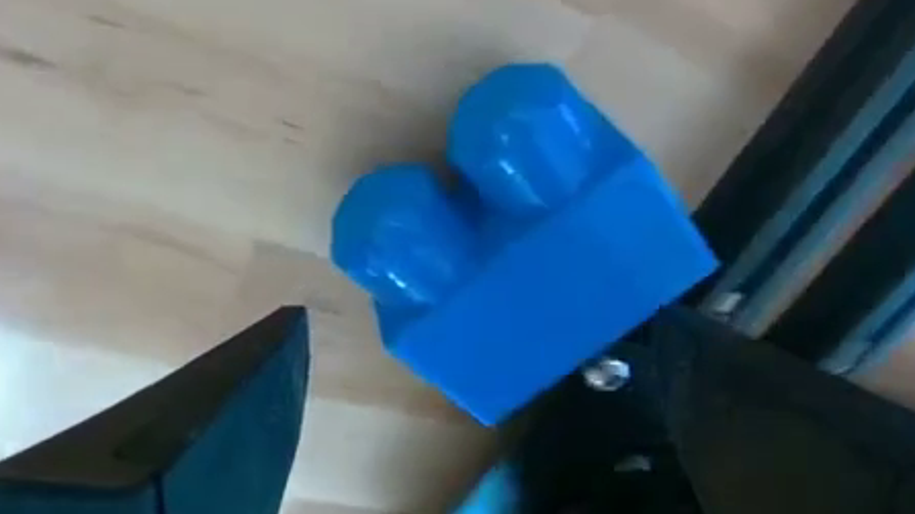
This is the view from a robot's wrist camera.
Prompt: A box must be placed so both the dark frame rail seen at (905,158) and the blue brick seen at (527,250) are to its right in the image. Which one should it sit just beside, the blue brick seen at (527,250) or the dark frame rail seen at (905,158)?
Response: the blue brick

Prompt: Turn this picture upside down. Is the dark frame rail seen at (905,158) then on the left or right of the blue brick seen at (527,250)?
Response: left

